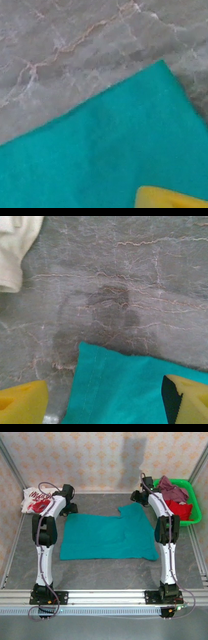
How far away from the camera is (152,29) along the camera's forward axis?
16.0 cm

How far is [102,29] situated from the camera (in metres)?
0.163

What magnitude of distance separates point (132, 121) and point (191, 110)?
0.074ft

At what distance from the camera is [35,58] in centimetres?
16.9

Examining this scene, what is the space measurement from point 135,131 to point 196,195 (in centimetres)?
3.2

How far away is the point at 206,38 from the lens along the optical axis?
0.511 feet

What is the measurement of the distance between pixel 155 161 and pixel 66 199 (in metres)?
0.040

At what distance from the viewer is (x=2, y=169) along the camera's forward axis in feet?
0.557

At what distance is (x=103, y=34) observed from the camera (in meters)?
0.163

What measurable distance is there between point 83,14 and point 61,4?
0.011 metres

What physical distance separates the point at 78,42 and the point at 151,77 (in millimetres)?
34

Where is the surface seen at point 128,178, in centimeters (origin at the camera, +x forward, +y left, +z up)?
(16.0, -0.9, -2.9)

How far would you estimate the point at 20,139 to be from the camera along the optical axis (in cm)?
16.9

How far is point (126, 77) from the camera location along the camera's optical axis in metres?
0.162

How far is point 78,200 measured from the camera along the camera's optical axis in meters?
0.164

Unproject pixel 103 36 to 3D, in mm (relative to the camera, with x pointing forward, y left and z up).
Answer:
(163, 0, 29)

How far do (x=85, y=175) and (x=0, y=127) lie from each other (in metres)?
0.044

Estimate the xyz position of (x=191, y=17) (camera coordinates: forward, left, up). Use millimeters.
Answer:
(157, -34, 35)
